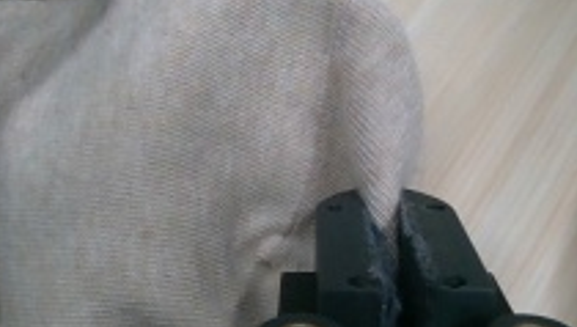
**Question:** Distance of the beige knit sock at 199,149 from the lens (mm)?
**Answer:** 101 millimeters.

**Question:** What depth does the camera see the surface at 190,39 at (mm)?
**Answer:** 110 millimeters.

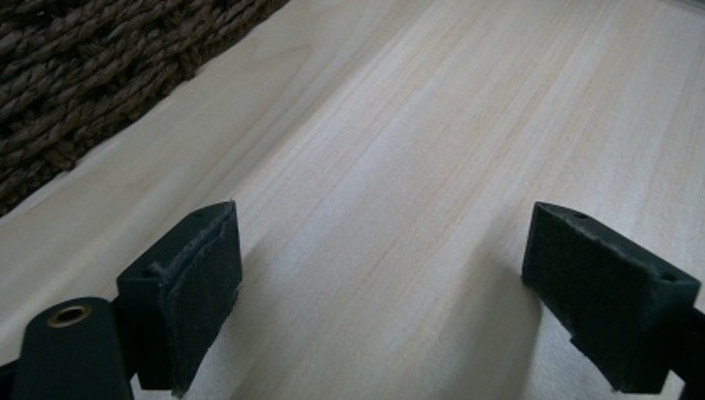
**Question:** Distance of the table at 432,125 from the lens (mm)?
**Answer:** 130 millimeters.

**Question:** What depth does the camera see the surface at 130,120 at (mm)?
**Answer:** 125 millimeters.

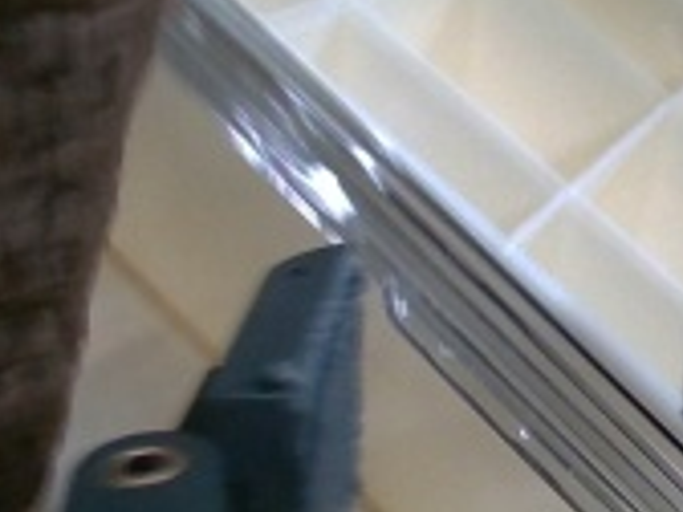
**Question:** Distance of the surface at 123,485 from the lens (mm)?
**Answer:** 66 millimeters.

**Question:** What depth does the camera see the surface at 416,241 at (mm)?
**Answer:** 111 millimeters.

